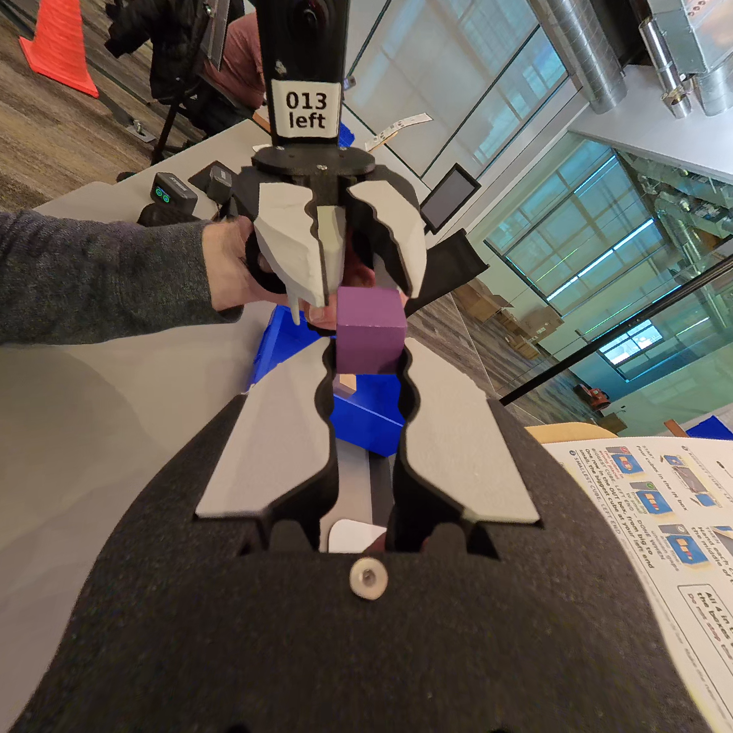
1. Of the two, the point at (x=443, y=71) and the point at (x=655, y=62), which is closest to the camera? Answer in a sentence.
The point at (x=655, y=62) is the nearer one.
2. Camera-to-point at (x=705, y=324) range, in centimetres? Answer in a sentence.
The camera is 435 cm from the point at (x=705, y=324).
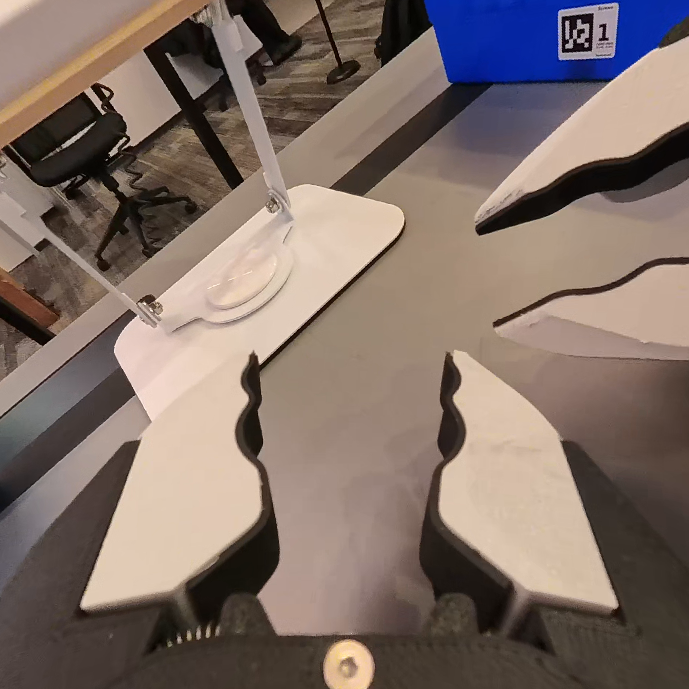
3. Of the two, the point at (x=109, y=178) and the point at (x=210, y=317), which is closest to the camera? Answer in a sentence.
The point at (x=210, y=317) is the nearer one.
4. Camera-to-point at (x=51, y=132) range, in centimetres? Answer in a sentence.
The camera is 231 cm from the point at (x=51, y=132).
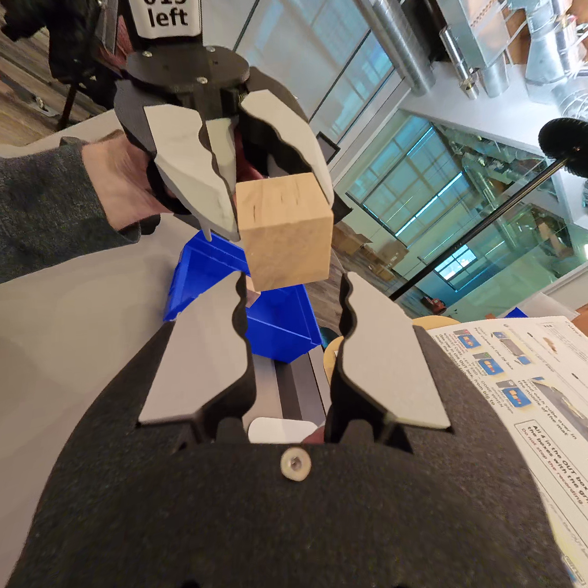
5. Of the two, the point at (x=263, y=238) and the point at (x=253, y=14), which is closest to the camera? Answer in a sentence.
The point at (x=263, y=238) is the nearer one.
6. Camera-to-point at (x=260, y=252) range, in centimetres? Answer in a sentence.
The camera is 11 cm from the point at (x=260, y=252).
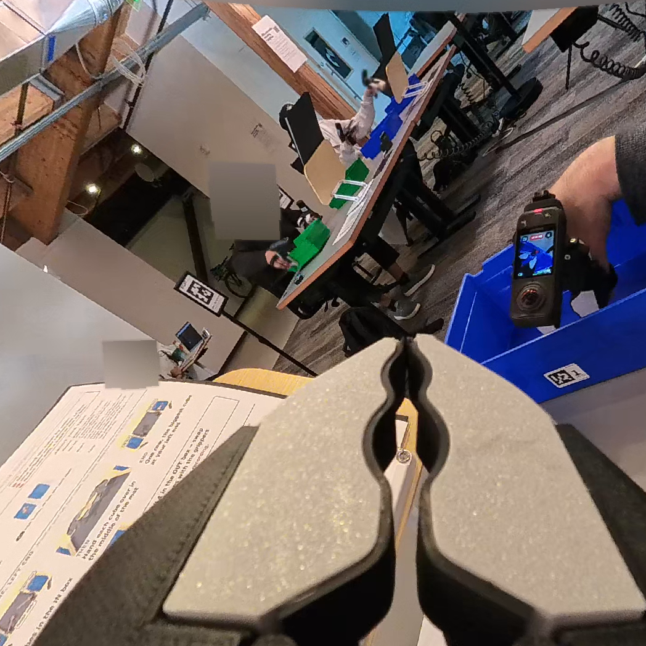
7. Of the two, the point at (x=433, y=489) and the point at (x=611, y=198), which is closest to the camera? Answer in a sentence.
The point at (x=433, y=489) is the nearer one.
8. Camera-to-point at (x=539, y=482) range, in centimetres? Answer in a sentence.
The camera is 7 cm from the point at (x=539, y=482).
